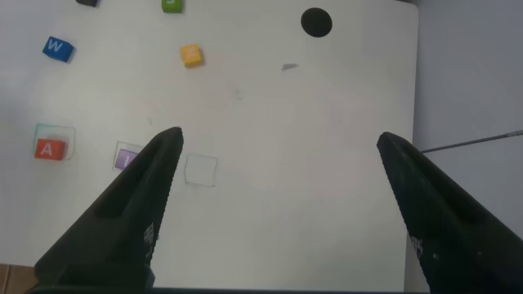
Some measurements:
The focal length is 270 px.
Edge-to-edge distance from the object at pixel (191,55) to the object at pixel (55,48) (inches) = 7
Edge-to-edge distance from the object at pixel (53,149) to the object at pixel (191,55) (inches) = 9
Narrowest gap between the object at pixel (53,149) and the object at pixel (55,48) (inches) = 5
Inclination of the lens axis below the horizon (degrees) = 79
